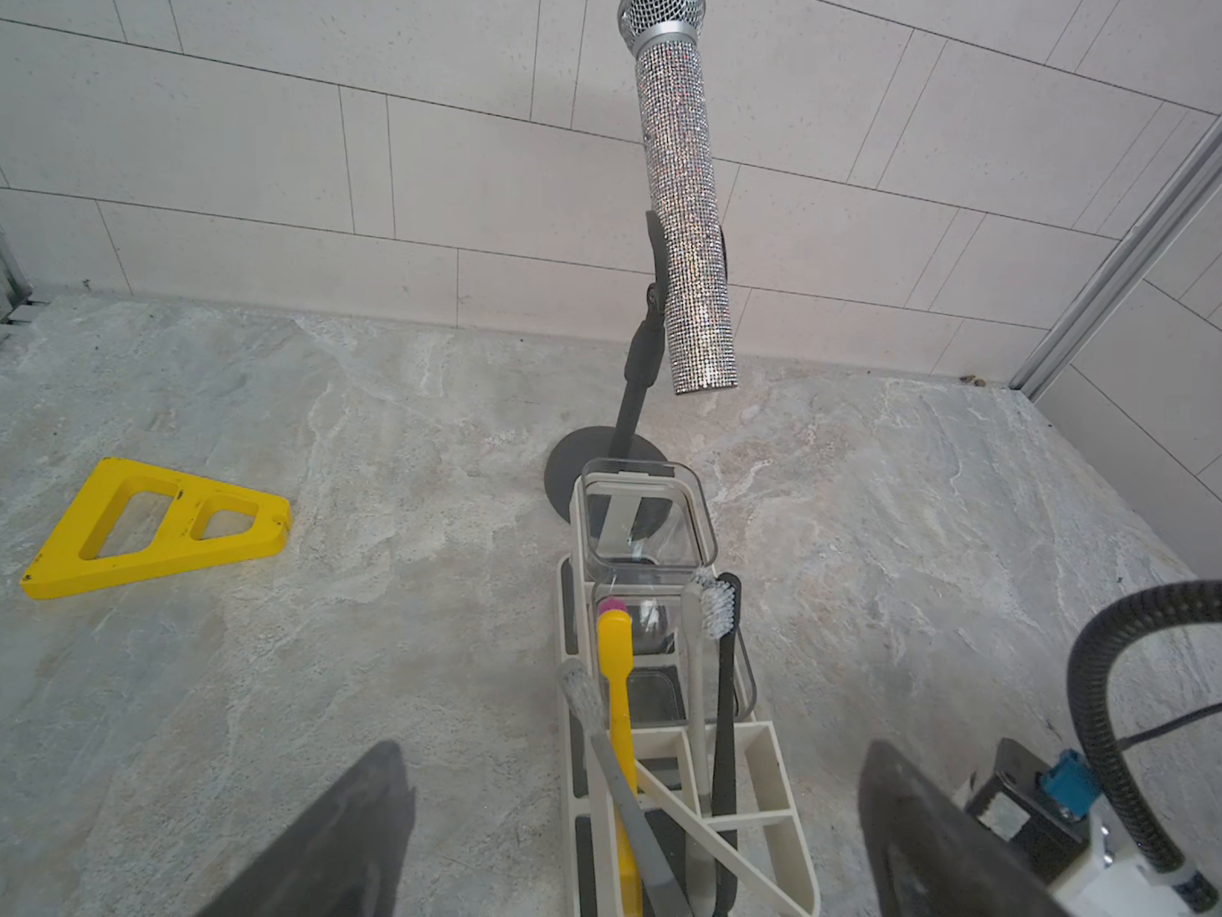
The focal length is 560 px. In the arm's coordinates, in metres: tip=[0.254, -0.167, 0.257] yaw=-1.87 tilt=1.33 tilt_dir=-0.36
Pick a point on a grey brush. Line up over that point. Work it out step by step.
Grey brush: at (619, 789)
Going straight down, the gripper lands: below the picture
Gap right in the picture ≈ 0.025 m
Gap up in the picture ≈ 0.040 m
Picture right, in the arm's axes = (cos(yaw), sin(yaw)) = (cos(-1.87), sin(-1.87)) = (-0.295, -0.956)
Picture up, in the arm's axes = (-sin(yaw), cos(yaw)) = (0.956, -0.295)
Move = gap right * picture right + gap up * picture up = 0.025 * (-0.295, -0.956) + 0.040 * (0.956, -0.295) = (0.031, -0.036) m
Goal = tip + move = (0.254, -0.167) + (0.031, -0.036) = (0.285, -0.203) m
Length of the move = sqrt(0.031^2 + (-0.036)^2) = 0.048 m
Lined up before moving (within 0.02 m)? 0.048 >= 0.02, so no
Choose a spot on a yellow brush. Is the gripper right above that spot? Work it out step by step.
Yellow brush: at (615, 679)
Going straight down, the gripper lands: below the picture
Gap right in the picture ≈ 0.023 m
Gap up in the picture ≈ 0.082 m
Picture right, in the arm's axes = (cos(yaw), sin(yaw)) = (cos(-1.87), sin(-1.87)) = (-0.295, -0.956)
Picture up, in the arm's axes = (-sin(yaw), cos(yaw)) = (0.956, -0.295)
Move = gap right * picture right + gap up * picture up = 0.023 * (-0.295, -0.956) + 0.082 * (0.956, -0.295) = (0.072, -0.046) m
Goal = tip + move = (0.254, -0.167) + (0.072, -0.046) = (0.326, -0.213) m
Length of the move = sqrt(0.072^2 + (-0.046)^2) = 0.085 m
Lined up (within 0.02 m)? 0.085 >= 0.02, so no
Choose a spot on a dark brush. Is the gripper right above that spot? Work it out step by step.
Dark brush: at (721, 738)
Going straight down, the gripper lands: below the picture
Gap right in the picture ≈ 0.068 m
Gap up in the picture ≈ 0.062 m
Picture right, in the arm's axes = (cos(yaw), sin(yaw)) = (cos(-1.87), sin(-1.87)) = (-0.295, -0.956)
Picture up, in the arm's axes = (-sin(yaw), cos(yaw)) = (0.956, -0.295)
Move = gap right * picture right + gap up * picture up = 0.068 * (-0.295, -0.956) + 0.062 * (0.956, -0.295) = (0.039, -0.083) m
Goal = tip + move = (0.254, -0.167) + (0.039, -0.083) = (0.293, -0.250) m
Length of the move = sqrt(0.039^2 + (-0.083)^2) = 0.092 m
Lined up (within 0.02 m)? 0.092 >= 0.02, so no
